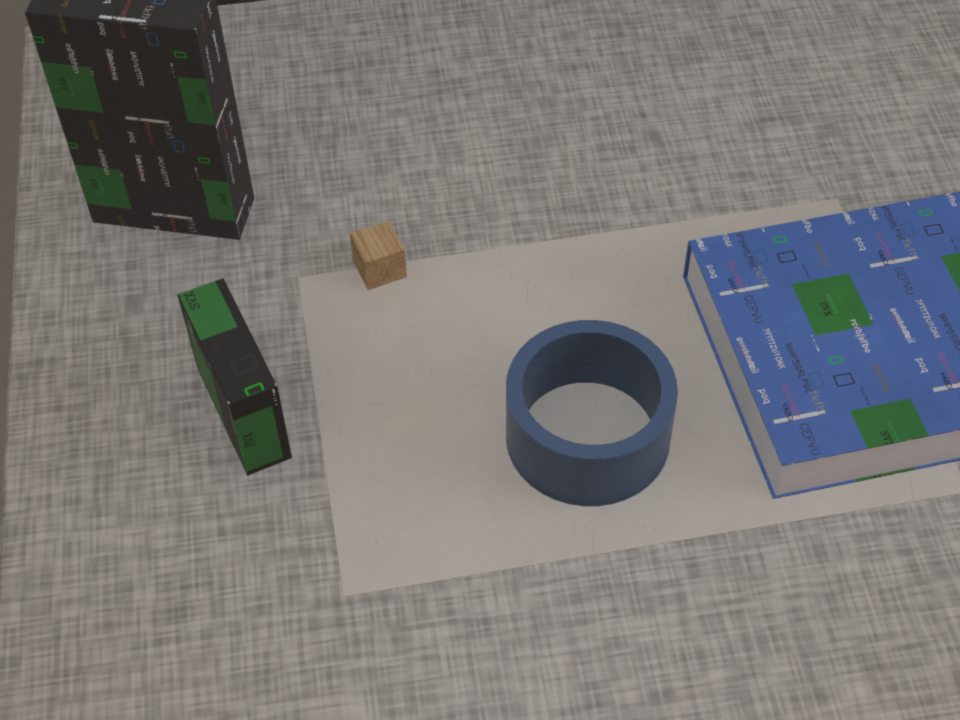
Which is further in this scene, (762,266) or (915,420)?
(762,266)

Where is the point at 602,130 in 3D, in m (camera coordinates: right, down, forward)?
(0.082, -0.154, 1.005)

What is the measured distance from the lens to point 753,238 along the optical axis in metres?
0.899

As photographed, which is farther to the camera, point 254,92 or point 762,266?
point 254,92

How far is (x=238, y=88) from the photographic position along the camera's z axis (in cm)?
103.5

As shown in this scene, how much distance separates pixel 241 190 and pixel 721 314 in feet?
1.014

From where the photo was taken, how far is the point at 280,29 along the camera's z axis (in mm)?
1071

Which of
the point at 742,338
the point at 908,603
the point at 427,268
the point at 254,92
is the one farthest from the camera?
the point at 254,92

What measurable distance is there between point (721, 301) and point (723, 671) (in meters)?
0.220

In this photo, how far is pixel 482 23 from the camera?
1.072m

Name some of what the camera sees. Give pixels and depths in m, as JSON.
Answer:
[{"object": "box", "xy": [147, 111], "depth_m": 0.870}]

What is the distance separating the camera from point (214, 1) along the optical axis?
2.753ft

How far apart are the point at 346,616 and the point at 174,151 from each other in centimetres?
30.1

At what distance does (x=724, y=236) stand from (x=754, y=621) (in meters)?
0.241

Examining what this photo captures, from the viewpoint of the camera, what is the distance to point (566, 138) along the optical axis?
39.42 inches

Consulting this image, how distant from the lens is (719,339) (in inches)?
34.67

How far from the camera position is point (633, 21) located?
107.1cm

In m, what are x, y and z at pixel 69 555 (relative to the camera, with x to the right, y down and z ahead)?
(-0.223, 0.106, 0.814)
